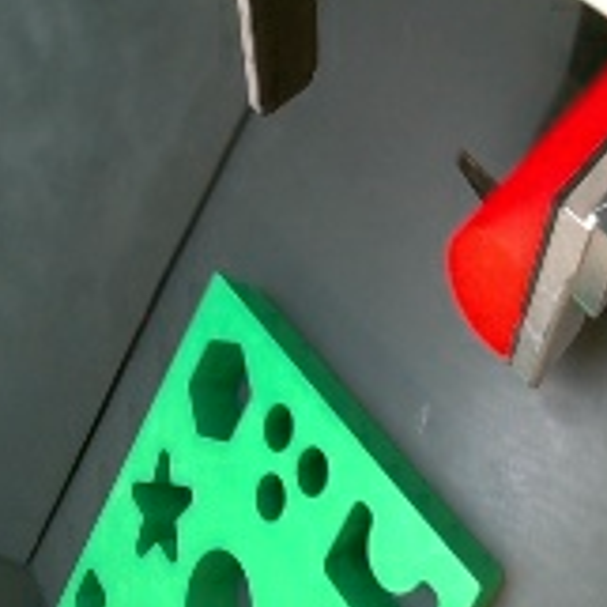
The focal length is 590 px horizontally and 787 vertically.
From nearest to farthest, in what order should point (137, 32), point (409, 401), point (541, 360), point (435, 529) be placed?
1. point (541, 360)
2. point (435, 529)
3. point (409, 401)
4. point (137, 32)

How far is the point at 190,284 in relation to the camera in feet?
1.608

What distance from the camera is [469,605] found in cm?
28.6

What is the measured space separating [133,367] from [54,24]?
8.13 inches

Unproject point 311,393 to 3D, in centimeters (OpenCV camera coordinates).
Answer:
(0.5, 4.1, 35.5)

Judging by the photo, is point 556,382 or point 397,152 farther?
point 397,152

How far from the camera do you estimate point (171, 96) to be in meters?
0.467

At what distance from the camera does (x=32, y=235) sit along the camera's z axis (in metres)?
0.479

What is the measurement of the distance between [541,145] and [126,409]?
38.0 centimetres

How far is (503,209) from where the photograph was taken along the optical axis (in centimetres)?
23.0

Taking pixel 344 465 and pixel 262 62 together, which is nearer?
pixel 262 62

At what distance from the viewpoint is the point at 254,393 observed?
0.377 m

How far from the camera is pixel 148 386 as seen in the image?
0.499 metres

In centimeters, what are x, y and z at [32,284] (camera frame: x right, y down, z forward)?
(-21.4, -1.1, 48.8)

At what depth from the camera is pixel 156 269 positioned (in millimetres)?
496

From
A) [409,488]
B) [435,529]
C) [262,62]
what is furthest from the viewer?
[409,488]

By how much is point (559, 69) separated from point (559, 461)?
0.584ft

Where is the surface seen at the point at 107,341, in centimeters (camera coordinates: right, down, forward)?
(-16.1, 2.4, 50.6)

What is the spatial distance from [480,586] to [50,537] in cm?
40.1

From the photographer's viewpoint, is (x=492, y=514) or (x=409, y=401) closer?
(x=492, y=514)

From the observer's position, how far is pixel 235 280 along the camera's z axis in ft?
1.382

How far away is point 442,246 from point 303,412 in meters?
0.120

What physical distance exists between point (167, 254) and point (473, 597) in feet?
1.042
